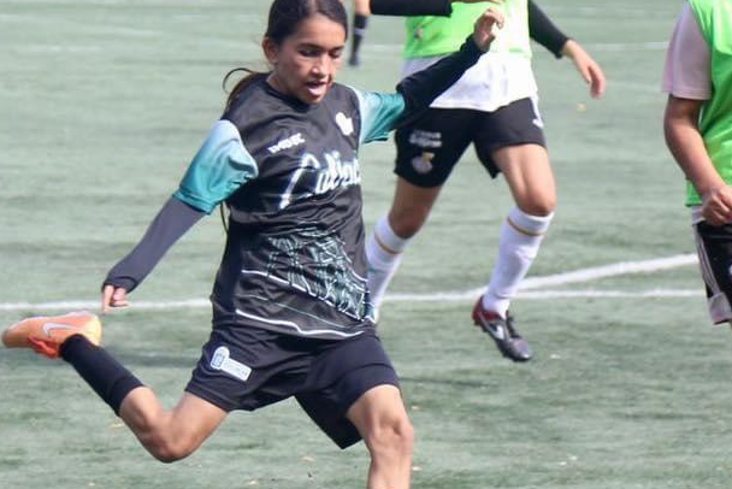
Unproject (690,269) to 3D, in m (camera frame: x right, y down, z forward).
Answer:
(1.43, 0.11, 11.54)

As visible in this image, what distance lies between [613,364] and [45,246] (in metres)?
3.70

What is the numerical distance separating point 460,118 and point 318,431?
156cm

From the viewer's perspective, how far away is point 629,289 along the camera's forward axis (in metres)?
11.0

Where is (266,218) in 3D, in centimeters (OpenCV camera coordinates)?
(-22, -6, 598)

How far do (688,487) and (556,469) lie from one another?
418 millimetres

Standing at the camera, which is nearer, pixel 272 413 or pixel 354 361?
pixel 354 361

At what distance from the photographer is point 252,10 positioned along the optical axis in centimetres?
3437

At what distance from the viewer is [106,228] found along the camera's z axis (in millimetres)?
12702

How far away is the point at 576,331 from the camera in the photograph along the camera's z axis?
9.93m

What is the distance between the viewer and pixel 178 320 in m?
10.3

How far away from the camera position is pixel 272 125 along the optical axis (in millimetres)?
5986

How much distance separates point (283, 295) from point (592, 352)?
145 inches

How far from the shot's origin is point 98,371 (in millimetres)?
6065

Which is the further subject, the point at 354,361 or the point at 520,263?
the point at 520,263

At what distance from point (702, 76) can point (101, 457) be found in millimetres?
2367

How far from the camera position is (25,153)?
1606 cm

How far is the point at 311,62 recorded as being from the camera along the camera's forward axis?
5.96 m

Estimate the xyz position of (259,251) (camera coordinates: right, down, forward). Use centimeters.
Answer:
(-24, 2, 600)

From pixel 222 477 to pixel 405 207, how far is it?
212 cm
